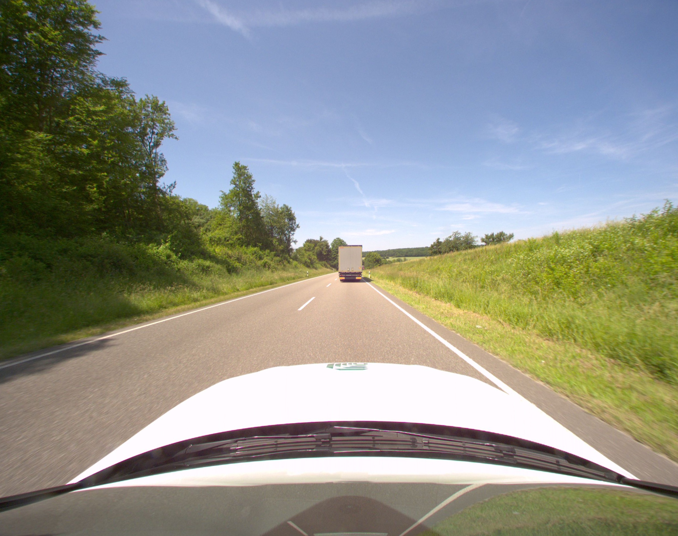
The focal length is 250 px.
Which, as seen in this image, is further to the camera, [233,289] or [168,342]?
[233,289]

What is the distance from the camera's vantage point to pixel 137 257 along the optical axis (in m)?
16.8

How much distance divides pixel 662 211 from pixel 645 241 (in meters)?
4.35

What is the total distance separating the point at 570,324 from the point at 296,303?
8.79 m

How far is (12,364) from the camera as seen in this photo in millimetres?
4164

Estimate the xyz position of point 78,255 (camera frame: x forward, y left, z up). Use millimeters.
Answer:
(13188, 13777, 555)

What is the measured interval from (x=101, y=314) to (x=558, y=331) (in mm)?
12777

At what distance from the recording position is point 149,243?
21.5 m

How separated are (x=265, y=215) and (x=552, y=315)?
211 ft

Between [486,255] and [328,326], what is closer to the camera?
[328,326]

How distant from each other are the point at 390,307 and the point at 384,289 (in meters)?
7.91

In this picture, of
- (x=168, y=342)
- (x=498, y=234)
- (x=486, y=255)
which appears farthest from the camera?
(x=498, y=234)

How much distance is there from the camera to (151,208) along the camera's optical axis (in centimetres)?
2744

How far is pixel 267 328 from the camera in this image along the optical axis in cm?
653

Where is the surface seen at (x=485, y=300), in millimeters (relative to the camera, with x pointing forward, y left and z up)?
(8189, -4575, -1089)

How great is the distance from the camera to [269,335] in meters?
5.90

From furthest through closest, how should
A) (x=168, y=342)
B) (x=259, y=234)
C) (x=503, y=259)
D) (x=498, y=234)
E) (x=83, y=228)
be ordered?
(x=498, y=234) → (x=259, y=234) → (x=83, y=228) → (x=503, y=259) → (x=168, y=342)

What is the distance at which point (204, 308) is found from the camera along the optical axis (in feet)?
32.3

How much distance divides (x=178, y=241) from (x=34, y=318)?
19.3 meters

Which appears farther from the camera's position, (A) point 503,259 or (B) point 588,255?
(A) point 503,259

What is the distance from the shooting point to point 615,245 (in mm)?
9139

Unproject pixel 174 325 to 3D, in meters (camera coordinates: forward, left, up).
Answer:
(7.07, 4.73, -1.62)

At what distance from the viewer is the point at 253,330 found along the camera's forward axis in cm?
633
